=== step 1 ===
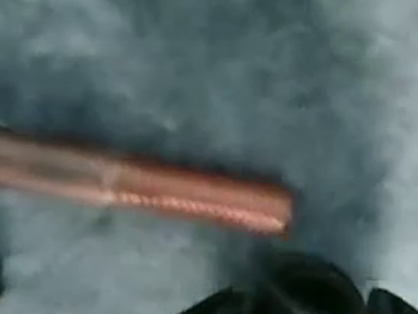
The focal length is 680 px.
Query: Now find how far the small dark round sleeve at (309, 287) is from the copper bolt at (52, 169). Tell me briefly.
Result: 1.8in or so.
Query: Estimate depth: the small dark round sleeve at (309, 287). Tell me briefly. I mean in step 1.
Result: I'd say 4.5in.
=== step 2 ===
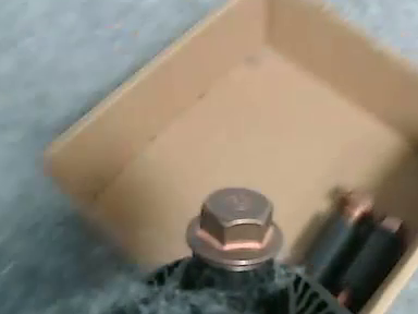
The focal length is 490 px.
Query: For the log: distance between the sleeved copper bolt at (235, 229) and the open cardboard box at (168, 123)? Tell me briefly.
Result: They're about 7.0in apart.
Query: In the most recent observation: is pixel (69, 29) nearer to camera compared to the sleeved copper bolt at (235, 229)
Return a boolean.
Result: false
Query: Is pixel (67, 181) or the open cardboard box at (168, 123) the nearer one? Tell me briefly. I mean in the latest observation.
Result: Pixel (67, 181) is closer.
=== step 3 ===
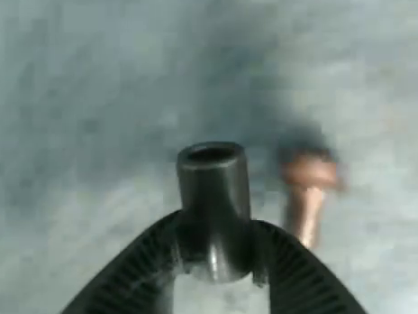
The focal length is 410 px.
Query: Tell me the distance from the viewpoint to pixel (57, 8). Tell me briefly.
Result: Around 5.0in.
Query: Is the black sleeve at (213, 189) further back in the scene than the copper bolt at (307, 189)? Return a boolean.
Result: false
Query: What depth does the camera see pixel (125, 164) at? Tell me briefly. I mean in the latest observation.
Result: The camera is 5.3in from pixel (125, 164).
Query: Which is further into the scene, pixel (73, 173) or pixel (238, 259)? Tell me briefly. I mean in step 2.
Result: Pixel (73, 173), I'd say.
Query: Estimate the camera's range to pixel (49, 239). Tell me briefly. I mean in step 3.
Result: Estimated at 5.5in.
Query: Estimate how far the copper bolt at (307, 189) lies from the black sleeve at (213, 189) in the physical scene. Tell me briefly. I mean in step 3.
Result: Approximately 1.6in.
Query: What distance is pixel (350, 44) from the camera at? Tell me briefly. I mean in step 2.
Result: 10.2in from the camera.
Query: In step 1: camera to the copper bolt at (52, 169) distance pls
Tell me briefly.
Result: 4.3in from the camera.
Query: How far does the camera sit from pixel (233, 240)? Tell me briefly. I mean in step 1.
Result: It's about 4.7in away.
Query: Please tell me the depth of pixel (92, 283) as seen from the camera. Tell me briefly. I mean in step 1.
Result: That's 5.0in.
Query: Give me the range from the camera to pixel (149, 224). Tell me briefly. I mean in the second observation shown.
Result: 9.9in.
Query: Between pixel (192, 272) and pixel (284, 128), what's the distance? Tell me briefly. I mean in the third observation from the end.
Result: Approximately 1.3in.
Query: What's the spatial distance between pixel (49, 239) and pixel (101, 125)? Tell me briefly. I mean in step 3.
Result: Somewhere around 1.6in.
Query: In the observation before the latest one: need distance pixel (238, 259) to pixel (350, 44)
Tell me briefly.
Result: roughly 7.5in
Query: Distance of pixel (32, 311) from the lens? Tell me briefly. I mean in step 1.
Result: Roughly 5.1in from the viewpoint.
